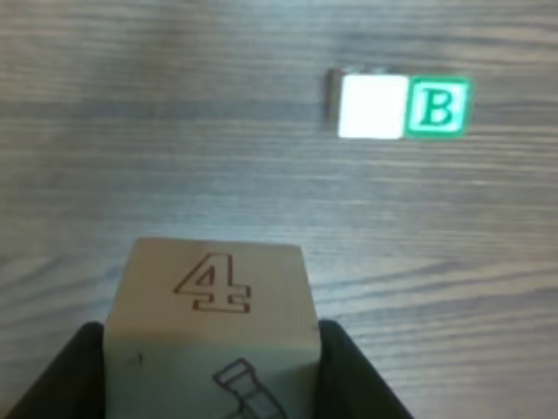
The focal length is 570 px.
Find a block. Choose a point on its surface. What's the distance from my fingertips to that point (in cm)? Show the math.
Where the fingertips would meet: at (191, 355), depth ≈ 9.5 cm
Block: at (213, 333), depth ≈ 8.0 cm
Ahead = object depth - fingertip depth = 8.0 - 9.5 = -1.5 cm
Right of the fingertips ≈ 0.3 cm
Down from the fingertips ≈ -0.8 cm
Total distance = √(ahead² + right² + down²) = √((-1.5)² + 0.3² + (-0.8)²) = 1.7 cm
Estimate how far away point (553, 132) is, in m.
0.304
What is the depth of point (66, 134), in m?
0.314
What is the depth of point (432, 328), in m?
0.335
